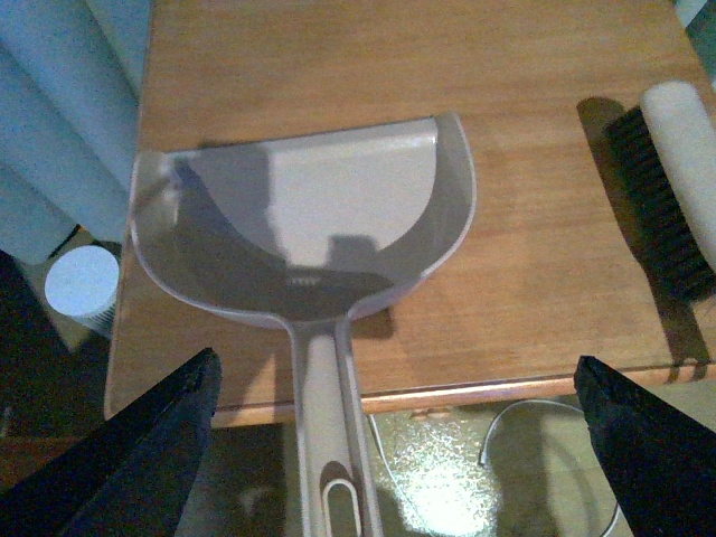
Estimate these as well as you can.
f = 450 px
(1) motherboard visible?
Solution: no
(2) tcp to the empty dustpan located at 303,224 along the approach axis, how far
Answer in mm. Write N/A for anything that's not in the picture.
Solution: 227 mm
